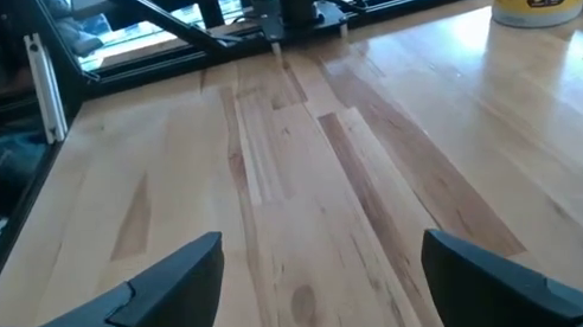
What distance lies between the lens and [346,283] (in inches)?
10.10

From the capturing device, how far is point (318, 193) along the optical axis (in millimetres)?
331

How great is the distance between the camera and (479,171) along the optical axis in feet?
1.032

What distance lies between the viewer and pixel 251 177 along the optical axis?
0.366 metres

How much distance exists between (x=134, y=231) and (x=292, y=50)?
362mm

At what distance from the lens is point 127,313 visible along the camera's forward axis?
60 mm

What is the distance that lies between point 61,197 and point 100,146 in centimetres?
8.8

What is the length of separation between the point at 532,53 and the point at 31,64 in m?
0.640

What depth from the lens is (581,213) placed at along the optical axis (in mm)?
264

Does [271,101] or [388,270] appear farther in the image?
[271,101]

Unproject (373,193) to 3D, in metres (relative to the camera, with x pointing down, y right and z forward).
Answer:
(0.025, 0.068, 0.318)

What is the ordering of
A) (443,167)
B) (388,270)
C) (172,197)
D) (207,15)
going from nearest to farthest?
(388,270) < (443,167) < (172,197) < (207,15)

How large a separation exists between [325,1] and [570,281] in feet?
1.690

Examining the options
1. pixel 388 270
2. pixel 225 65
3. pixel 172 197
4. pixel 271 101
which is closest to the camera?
pixel 388 270

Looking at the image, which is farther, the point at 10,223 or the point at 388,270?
the point at 10,223

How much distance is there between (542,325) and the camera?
62 millimetres

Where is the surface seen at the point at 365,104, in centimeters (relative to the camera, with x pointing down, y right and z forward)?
(-6.5, 8.2, 42.7)

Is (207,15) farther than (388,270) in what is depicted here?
Yes

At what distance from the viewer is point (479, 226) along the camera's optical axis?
0.890 feet

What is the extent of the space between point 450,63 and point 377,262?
302 millimetres

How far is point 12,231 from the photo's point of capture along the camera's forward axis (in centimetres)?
36.9

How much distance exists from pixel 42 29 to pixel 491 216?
580 mm

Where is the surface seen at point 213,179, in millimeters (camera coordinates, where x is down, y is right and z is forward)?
(16, -75, 374)
